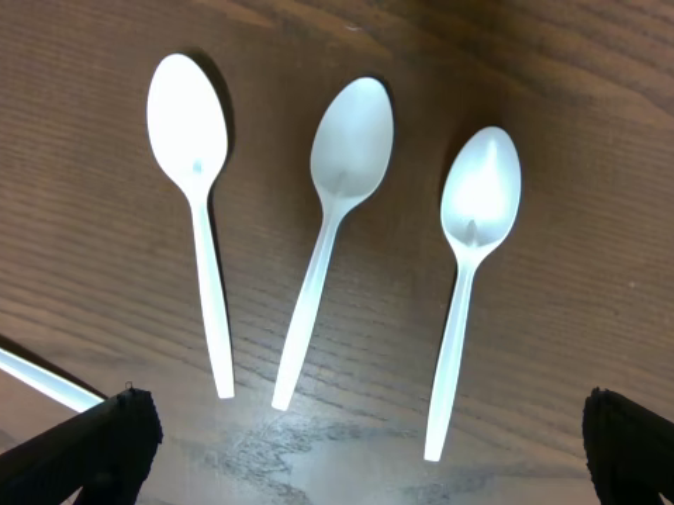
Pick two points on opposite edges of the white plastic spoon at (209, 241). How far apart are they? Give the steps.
True size ≈ 14.4 cm
Edge pixels: (172, 56), (230, 345)
Size in the image = √((230 − 172)² + (345 − 56)²) = 295 px
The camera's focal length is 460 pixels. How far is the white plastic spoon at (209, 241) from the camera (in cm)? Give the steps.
Distance = focal length × true size ÷ size in the image = 460 × 14.4 ÷ 295 = 22.5 cm
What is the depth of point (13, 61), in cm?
22.8
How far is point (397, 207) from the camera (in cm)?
23.2
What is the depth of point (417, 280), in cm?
23.3
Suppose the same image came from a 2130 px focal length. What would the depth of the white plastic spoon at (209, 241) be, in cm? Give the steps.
Distance = focal length × true size ÷ size in the image = 2130 × 14.4 ÷ 295 = 104.0 cm
